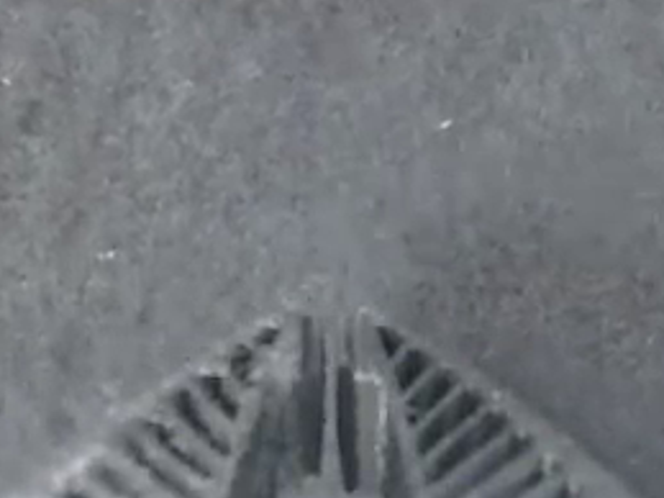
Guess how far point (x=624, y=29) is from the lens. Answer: It's about 0.135 meters away.
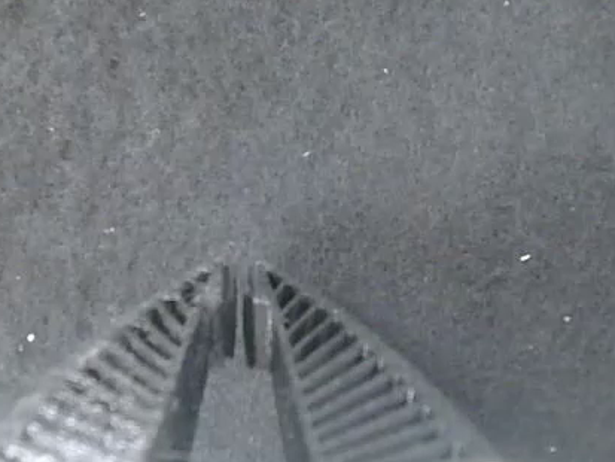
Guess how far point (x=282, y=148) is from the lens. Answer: It's about 0.140 meters away.
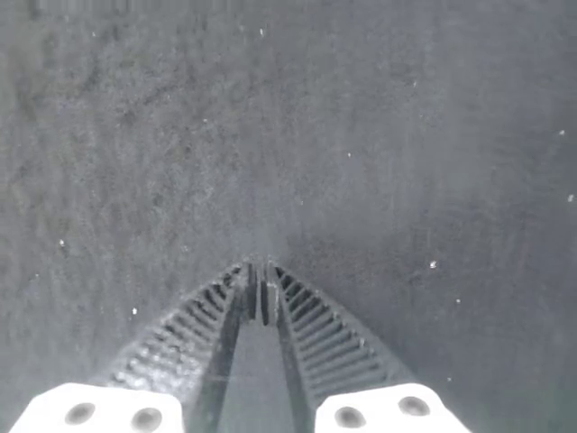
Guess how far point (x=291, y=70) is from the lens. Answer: It's about 0.144 meters away.
